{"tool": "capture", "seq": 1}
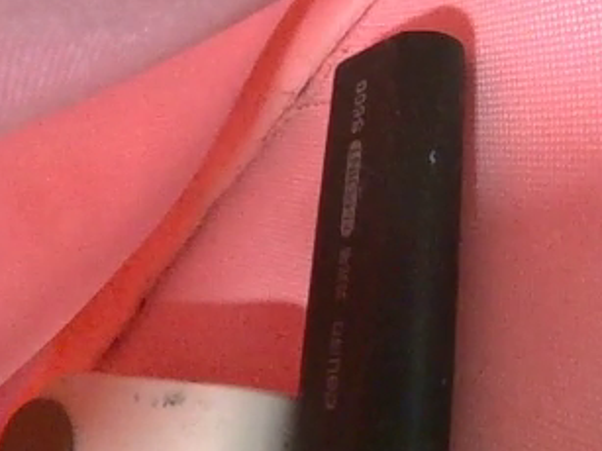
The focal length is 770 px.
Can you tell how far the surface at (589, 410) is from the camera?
Approximately 76 mm.
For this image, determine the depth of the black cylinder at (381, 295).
It's about 88 mm away.
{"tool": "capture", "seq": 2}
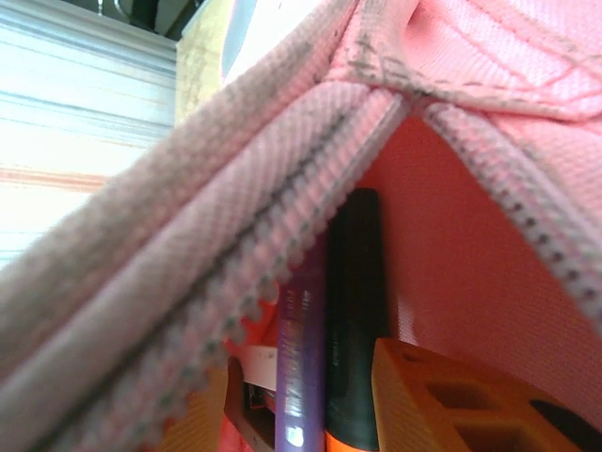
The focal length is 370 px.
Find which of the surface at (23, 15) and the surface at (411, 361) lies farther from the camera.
The surface at (23, 15) is further away.
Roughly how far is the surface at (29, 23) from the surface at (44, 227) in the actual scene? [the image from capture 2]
approx 293 mm
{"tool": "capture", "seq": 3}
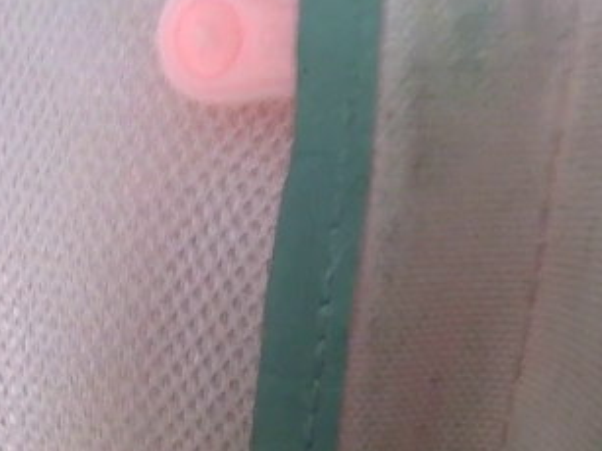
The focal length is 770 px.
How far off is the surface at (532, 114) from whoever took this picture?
I'd say 84 mm.
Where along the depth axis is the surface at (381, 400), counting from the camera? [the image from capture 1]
Somewhere near 89 mm.
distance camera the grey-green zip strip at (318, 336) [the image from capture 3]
Roughly 80 mm.
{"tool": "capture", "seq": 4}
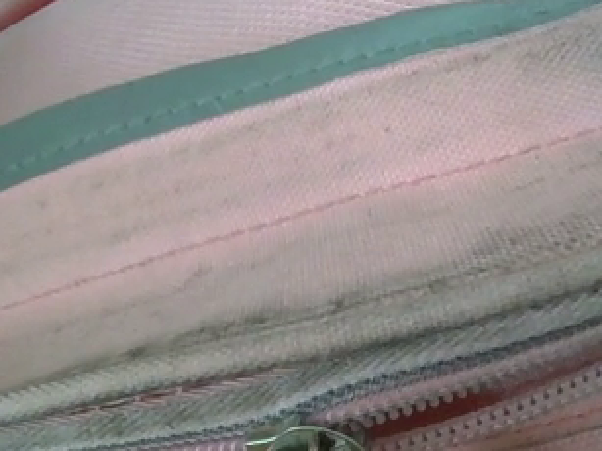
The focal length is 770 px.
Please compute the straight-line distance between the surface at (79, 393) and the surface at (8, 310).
They're about 29 mm apart.
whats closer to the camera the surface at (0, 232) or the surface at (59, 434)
That's the surface at (59, 434).
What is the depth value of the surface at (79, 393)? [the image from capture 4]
112 mm, roughly.
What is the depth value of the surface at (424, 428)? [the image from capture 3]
I'd estimate 85 mm.
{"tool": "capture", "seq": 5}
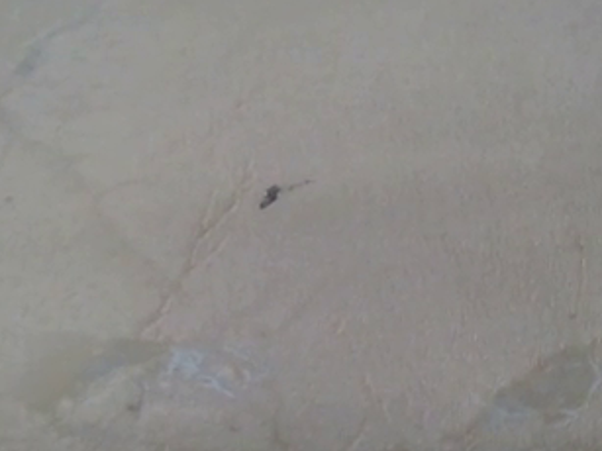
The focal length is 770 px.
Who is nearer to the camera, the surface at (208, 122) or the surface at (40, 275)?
The nearer one is the surface at (40, 275).
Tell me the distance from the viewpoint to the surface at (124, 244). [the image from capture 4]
About 129 mm from the camera.
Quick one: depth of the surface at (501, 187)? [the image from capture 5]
Depth: 207 mm.
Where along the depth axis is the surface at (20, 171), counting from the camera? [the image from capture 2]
I'd say 513 mm.
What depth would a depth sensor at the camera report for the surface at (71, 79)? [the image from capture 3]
It's 99 mm away.
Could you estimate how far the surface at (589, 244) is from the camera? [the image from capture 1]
It's roughly 81 mm from the lens.
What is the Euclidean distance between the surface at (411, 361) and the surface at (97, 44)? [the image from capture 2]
They're about 684 mm apart.
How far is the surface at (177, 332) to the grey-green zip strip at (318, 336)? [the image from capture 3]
roughly 21 mm
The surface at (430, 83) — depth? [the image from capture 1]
Depth: 94 mm.
